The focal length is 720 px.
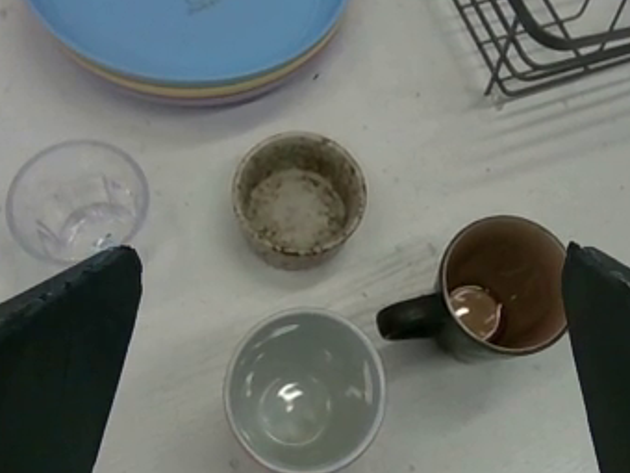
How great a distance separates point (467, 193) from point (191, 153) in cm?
16.8

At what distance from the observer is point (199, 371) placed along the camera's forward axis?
15.44 inches

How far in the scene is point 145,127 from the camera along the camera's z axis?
437 millimetres

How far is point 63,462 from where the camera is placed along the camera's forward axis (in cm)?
12.3

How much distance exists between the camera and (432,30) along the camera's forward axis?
47.7 cm

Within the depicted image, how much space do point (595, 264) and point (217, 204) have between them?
31.8 cm

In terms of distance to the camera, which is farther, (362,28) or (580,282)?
(362,28)

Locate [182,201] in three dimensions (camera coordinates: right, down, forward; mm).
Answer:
(-75, -21, 423)

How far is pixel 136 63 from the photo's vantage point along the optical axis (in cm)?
41.9

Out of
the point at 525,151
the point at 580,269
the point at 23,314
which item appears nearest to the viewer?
the point at 23,314

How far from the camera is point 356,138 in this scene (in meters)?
0.45

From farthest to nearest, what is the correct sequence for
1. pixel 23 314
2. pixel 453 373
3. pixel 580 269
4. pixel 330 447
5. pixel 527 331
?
1. pixel 453 373
2. pixel 527 331
3. pixel 330 447
4. pixel 580 269
5. pixel 23 314

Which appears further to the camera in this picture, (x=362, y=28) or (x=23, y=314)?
(x=362, y=28)

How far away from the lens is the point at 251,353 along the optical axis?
312 mm

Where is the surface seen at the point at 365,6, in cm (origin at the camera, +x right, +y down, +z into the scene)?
(3.5, -15.6, 48.0)

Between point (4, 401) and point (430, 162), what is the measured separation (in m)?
0.36

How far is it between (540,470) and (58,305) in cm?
33.2

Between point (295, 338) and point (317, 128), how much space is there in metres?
0.17

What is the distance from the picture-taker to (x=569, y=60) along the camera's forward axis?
0.46 meters

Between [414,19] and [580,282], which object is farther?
[414,19]

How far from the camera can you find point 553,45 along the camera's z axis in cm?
36.0

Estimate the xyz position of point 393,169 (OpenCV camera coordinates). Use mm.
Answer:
(49, -41, 441)

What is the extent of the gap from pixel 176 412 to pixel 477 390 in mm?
160
